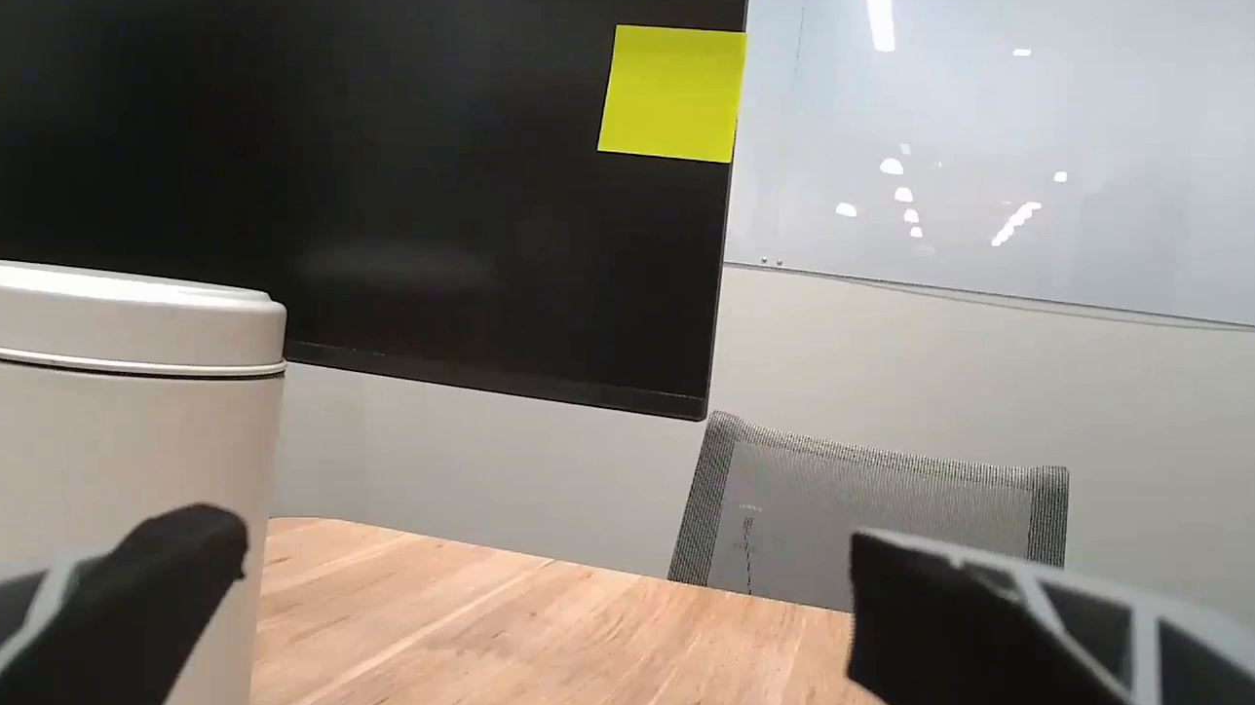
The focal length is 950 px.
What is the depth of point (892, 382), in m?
2.677
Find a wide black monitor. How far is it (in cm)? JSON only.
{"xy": [252, 89], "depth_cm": 61.4}
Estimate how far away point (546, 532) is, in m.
2.968
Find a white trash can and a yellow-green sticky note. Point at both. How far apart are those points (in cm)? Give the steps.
White trash can: at (86, 448), depth ≈ 37.2 cm
Yellow-green sticky note: at (667, 89), depth ≈ 53.7 cm
Gap in the image plane ≈ 31.2 cm
Depth gap = 53.7 - 37.2 = 16.5 cm
Straight-line distance = sqrt(gap in the image plane^2 + depth gap^2) = sqrt(31.2^2 + 16.5^2) = 35.3 cm
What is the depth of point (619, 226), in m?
0.549
